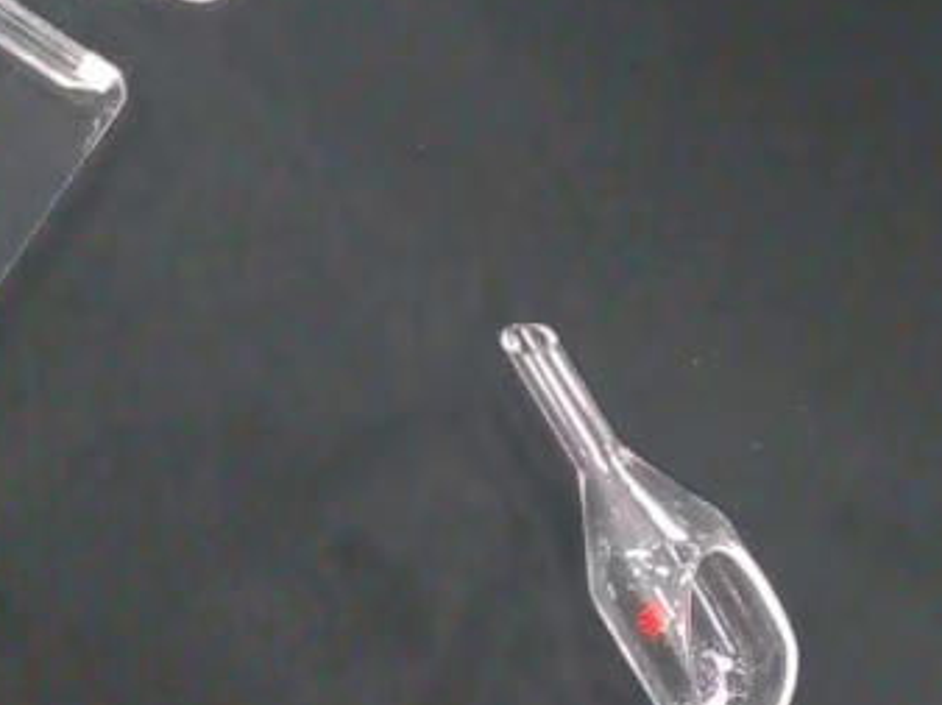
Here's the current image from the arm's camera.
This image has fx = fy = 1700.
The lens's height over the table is 33 cm.
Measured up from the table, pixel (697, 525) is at 2 cm.
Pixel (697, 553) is 2 cm above the table.
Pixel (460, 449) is 0 cm above the table.
